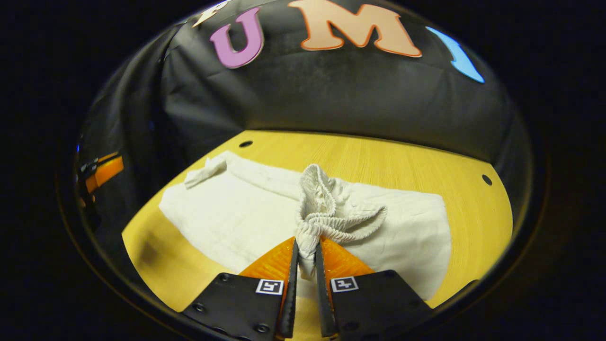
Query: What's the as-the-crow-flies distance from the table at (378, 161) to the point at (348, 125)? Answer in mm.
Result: Looks like 199mm.
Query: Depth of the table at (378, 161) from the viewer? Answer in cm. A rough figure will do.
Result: 40cm.
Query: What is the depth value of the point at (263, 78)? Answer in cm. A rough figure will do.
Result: It's 44cm away.
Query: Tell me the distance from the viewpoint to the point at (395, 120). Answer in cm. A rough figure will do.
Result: 42cm or so.
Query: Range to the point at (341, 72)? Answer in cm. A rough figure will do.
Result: It's roughly 36cm from the lens.
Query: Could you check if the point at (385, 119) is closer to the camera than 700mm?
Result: Yes
